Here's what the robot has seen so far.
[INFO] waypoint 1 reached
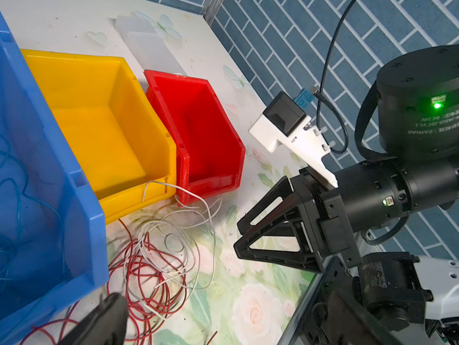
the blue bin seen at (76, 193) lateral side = left
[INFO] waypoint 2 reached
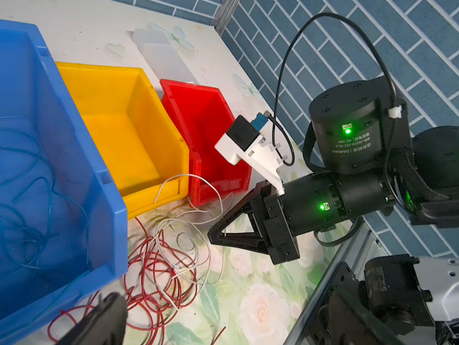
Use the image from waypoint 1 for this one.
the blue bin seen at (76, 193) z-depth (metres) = 0.162
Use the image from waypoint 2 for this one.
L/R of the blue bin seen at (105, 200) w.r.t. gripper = left
